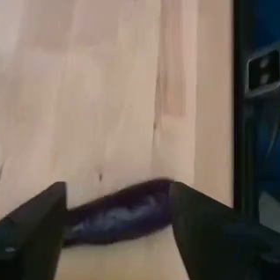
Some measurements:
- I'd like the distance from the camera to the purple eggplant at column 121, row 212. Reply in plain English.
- The purple eggplant at column 121, row 212 sits about 23.3 cm away.
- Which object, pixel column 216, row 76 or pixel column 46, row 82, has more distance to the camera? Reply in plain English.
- I think pixel column 216, row 76.
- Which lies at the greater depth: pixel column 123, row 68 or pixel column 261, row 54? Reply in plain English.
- Pixel column 261, row 54 lies farther out.
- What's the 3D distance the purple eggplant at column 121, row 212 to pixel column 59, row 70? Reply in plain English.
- Around 14.2 cm, point to point.
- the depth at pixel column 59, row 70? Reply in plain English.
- Maybe 26.2 cm.
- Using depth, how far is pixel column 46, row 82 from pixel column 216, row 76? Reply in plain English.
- Around 18.5 cm, point to point.
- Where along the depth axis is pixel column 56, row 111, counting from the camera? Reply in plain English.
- Maybe 25.3 cm.
